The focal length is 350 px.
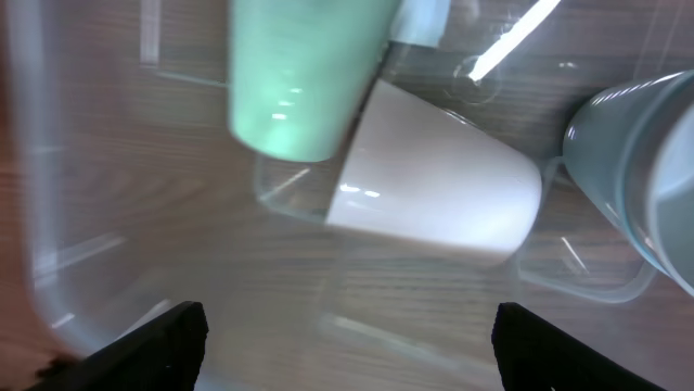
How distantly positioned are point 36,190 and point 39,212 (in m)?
0.020

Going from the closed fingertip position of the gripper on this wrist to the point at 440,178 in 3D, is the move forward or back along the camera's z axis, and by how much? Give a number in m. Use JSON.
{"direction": "forward", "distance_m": 0.050}

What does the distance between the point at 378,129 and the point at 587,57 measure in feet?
0.418

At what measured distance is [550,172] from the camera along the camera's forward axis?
200mm

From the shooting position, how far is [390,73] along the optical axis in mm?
206

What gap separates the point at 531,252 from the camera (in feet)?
0.704

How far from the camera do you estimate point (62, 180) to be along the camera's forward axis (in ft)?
0.942

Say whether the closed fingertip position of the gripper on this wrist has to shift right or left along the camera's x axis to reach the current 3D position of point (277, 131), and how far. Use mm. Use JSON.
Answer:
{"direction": "left", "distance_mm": 30}

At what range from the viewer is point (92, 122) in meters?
0.265

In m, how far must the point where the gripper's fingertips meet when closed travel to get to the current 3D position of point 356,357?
0.193

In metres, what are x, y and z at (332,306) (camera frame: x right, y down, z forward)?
(-0.008, 0.083, 0.258)

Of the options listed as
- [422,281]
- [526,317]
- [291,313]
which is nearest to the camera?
[526,317]

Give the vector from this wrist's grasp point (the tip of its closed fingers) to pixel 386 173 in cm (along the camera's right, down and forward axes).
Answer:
(1.8, -4.3, 4.9)

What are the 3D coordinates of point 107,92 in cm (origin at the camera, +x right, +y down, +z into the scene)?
(-17.3, -7.4, 25.5)

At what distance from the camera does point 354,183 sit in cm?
14.5

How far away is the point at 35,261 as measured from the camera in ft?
1.047

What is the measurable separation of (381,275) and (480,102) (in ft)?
0.417

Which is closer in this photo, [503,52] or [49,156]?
[503,52]

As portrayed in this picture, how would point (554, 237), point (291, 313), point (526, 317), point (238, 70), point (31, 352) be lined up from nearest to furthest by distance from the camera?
point (526, 317) < point (238, 70) < point (554, 237) < point (291, 313) < point (31, 352)

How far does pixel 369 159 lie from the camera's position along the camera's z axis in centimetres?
14.3

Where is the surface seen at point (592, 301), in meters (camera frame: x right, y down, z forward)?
(0.153, 0.066, 0.214)

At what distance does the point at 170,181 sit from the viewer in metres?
0.262

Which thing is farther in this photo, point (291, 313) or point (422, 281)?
point (291, 313)

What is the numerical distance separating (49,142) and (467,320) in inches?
13.67

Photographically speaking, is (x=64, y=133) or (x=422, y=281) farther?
(x=64, y=133)

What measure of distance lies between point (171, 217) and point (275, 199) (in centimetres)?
9.0

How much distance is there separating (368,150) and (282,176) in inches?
4.34
